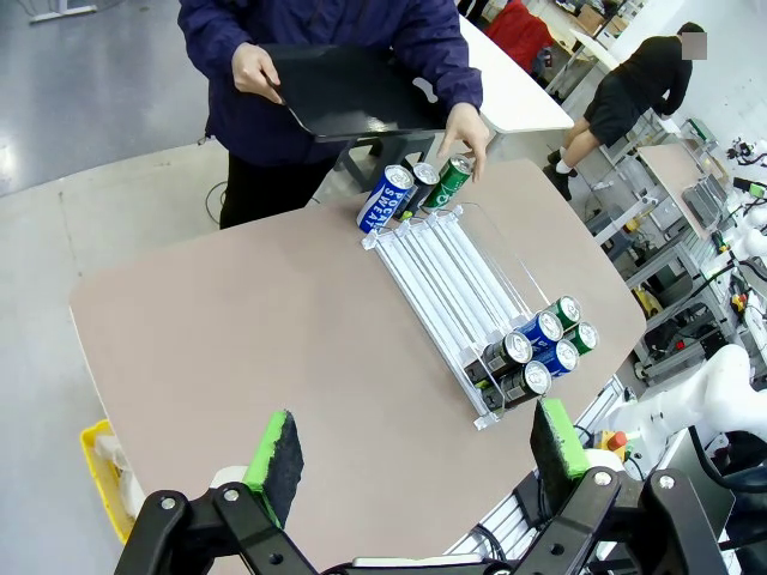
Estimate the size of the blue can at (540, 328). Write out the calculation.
True size ≈ 5.3 cm
Edges: (533, 317), (552, 345)
Size in pixels = √((552 - 533)² + (345 - 317)²) = 34 px
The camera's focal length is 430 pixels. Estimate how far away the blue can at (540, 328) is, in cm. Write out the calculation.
Depth = focal length · true size / size in pixels = 430 · 5.3 / 34 = 67.0 cm
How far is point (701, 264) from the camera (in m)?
1.872
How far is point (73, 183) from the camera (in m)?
1.466
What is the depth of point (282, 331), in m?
0.620
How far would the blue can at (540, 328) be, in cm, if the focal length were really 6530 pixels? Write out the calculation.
Depth = focal length · true size / size in pixels = 6530 · 5.3 / 34 = 1017.9 cm
